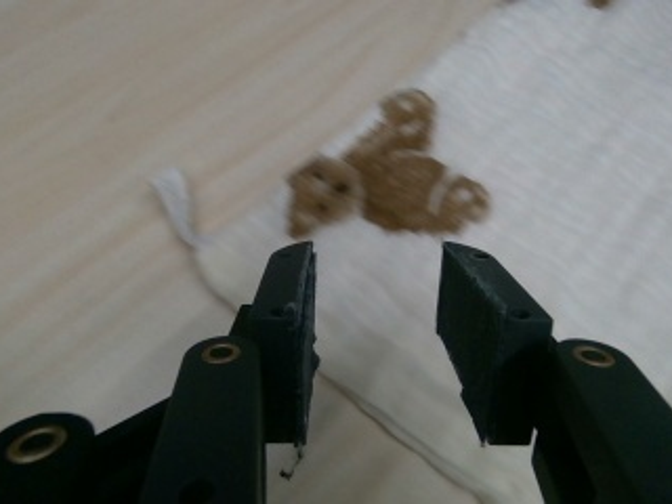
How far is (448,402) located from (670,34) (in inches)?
7.98

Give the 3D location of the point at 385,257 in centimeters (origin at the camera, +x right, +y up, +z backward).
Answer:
(1.7, -0.2, -15.7)

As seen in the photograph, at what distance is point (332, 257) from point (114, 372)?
78 mm

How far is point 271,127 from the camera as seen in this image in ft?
0.601

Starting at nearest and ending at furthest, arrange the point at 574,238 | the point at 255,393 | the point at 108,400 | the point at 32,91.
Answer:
the point at 255,393 < the point at 108,400 < the point at 574,238 < the point at 32,91

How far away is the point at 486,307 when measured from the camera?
0.080m

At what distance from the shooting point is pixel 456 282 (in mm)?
94

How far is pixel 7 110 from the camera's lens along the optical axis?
0.187 metres

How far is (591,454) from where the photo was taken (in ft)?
0.183

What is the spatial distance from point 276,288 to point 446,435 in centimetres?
7.9

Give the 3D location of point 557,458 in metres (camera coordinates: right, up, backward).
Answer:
(0.033, -0.031, -0.067)

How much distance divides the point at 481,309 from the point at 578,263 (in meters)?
0.094

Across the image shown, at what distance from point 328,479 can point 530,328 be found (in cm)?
8.1

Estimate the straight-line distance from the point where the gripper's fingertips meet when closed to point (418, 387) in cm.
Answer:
4.4

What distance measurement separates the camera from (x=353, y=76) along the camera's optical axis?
0.196 meters

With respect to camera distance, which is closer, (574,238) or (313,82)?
(574,238)

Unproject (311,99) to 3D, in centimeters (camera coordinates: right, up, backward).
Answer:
(-1.0, 6.3, -19.0)

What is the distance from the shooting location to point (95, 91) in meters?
0.192

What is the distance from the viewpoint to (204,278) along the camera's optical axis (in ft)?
0.504

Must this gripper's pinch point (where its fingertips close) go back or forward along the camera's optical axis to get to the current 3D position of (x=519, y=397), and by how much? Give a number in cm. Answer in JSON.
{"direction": "back", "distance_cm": 3.7}

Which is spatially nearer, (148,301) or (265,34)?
(148,301)

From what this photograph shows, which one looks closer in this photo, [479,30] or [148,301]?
[148,301]

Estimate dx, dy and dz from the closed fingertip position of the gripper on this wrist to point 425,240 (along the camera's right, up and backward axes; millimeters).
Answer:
(21, 12, -47)

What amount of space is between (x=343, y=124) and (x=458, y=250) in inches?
4.05

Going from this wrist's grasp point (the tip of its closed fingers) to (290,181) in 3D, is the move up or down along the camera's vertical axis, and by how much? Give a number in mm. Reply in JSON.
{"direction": "up", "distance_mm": 34}

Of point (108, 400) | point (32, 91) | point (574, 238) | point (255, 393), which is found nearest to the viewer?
point (255, 393)

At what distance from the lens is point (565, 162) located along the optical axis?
175 millimetres
